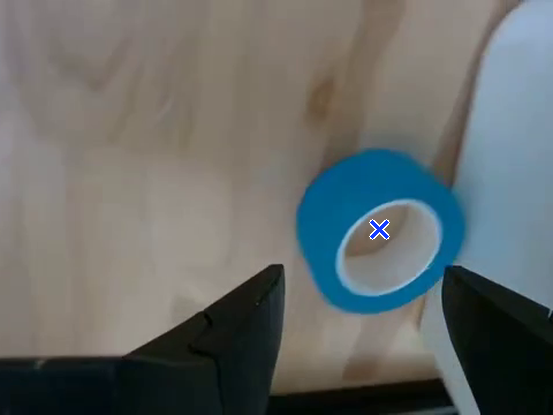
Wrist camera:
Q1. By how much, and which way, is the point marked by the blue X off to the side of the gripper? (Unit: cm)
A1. right by 1.3 cm

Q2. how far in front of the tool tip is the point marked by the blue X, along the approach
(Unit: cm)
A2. 5.5 cm

